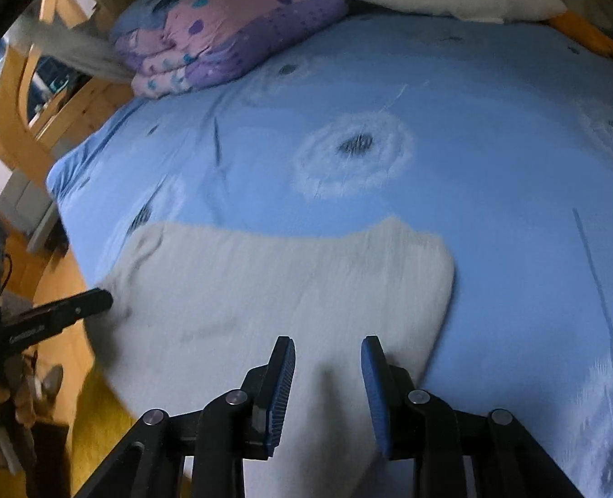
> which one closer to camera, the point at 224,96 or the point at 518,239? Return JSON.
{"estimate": "point at 518,239"}
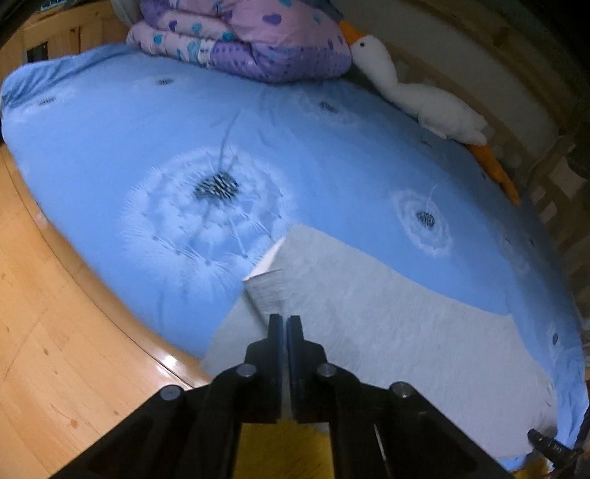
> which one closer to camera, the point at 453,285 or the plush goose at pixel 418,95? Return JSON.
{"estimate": "point at 453,285"}
